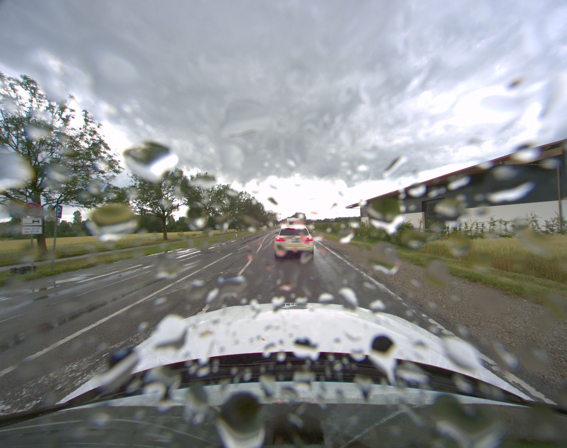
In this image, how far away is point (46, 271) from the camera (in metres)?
8.91

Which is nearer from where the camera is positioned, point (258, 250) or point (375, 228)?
point (258, 250)

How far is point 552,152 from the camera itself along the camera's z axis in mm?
18716

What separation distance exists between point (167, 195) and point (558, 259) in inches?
1428

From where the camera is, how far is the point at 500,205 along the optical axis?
24.5 meters

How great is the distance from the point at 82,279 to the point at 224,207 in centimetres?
4569

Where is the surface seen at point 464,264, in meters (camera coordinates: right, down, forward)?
(6.66, 1.54, 7.96)

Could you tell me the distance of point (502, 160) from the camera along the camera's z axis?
19008 millimetres

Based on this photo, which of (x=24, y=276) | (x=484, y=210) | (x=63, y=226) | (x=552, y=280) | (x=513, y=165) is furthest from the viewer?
(x=484, y=210)

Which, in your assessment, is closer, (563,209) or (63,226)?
(63,226)

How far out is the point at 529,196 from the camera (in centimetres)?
2148

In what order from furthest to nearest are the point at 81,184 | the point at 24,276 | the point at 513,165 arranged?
the point at 513,165, the point at 81,184, the point at 24,276

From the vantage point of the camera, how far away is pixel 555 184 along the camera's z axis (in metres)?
19.4

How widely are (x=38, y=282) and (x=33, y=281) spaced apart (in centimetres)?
44

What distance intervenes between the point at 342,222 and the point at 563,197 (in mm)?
21831

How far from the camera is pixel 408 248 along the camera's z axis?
13.8 m

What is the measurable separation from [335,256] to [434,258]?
13.6 ft

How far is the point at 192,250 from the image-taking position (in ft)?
48.7

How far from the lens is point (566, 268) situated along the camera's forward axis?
5.92 meters

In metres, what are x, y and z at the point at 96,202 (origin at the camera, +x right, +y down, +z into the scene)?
(-13.89, -1.46, 15.42)

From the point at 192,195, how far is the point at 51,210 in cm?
2382

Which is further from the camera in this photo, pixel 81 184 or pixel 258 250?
pixel 81 184

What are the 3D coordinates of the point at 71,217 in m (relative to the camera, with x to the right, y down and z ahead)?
(-10.06, -0.23, 9.88)
